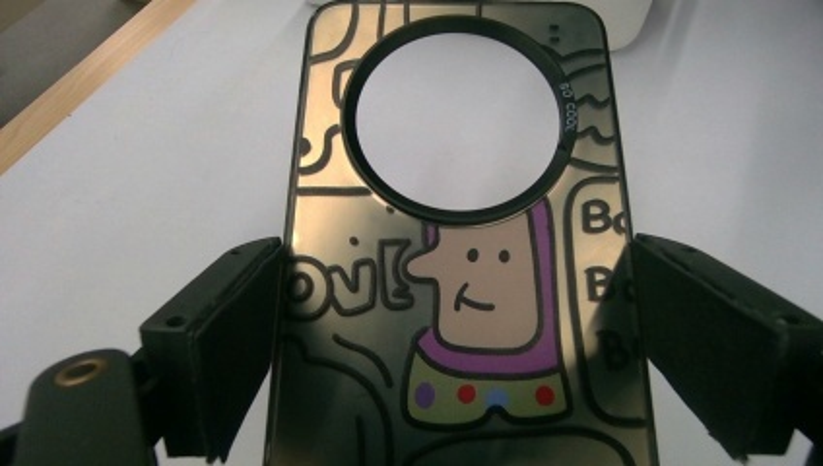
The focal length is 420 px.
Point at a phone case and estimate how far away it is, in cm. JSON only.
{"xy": [460, 360], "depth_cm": 7.7}
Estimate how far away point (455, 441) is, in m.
0.073
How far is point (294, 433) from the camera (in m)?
0.075
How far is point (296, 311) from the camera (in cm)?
8.1
